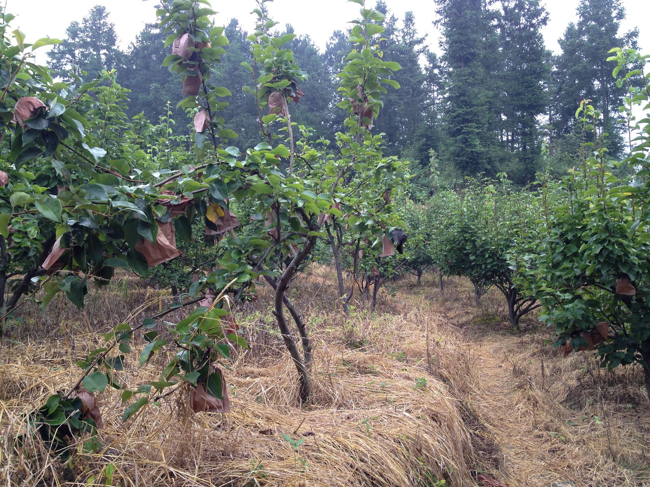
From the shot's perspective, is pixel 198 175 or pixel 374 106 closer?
pixel 198 175

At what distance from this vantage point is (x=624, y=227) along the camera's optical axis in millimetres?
3307

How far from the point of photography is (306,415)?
2895 mm

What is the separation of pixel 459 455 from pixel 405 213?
8685mm

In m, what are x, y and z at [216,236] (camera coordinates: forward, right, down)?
(2.32, -0.60, -0.04)

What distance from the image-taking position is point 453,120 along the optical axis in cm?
2495

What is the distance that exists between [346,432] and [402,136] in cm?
3195

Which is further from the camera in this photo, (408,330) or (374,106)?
(408,330)

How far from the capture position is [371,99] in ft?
9.66

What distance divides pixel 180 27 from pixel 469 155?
77.5 feet

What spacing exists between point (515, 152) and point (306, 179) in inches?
1047

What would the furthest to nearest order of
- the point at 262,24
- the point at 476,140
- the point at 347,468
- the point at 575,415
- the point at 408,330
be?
the point at 476,140 > the point at 408,330 > the point at 575,415 > the point at 262,24 > the point at 347,468

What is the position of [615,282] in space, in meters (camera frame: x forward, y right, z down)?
(3.53, 2.43, 0.33)

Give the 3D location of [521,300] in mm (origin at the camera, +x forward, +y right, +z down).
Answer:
(8148, 3778, 1098)

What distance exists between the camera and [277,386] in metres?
3.29

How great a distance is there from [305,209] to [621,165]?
2783 millimetres

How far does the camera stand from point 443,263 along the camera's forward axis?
29.9 ft

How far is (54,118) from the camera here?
135cm

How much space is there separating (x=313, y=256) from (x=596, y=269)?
3.84m

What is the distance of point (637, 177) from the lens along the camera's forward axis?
3.18 metres

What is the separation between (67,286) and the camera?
1364mm

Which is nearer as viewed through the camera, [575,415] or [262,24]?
[262,24]

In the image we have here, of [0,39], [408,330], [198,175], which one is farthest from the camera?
[408,330]
